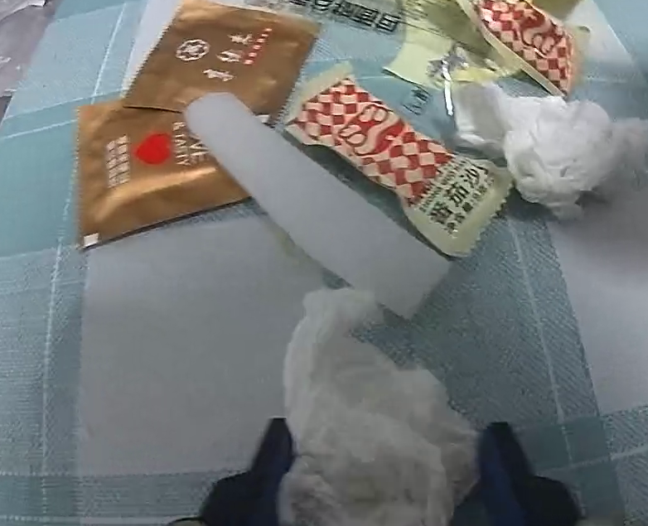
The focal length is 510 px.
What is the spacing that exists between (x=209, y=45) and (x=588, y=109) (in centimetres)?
14.2

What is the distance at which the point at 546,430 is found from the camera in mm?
120

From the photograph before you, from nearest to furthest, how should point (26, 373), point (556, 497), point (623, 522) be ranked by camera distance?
point (556, 497) → point (623, 522) → point (26, 373)

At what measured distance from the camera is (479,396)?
126mm

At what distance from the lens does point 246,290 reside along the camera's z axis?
0.471 feet

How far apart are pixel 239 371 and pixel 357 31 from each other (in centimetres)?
14.3

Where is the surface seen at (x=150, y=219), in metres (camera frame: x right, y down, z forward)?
(-0.054, -0.014, 0.153)

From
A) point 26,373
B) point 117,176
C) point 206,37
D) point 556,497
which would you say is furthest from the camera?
point 206,37

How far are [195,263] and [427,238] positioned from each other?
2.70 inches

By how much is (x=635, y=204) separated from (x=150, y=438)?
170 millimetres

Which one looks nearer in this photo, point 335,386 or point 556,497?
point 556,497

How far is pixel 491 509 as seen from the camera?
3.62 inches

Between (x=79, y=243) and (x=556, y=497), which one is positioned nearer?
(x=556, y=497)

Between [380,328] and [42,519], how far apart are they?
0.367ft

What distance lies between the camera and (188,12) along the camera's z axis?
0.197 m

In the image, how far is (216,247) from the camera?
0.494 feet

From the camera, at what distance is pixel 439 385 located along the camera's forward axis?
12.4cm

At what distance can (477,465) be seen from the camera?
0.348 ft

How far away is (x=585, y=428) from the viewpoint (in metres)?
0.119

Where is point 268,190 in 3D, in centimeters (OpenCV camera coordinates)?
(-1.6, -2.0, 14.3)

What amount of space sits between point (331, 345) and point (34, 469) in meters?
0.095

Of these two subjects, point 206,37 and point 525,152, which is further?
point 206,37

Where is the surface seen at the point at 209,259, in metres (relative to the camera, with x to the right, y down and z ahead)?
(-0.034, -0.001, 0.149)
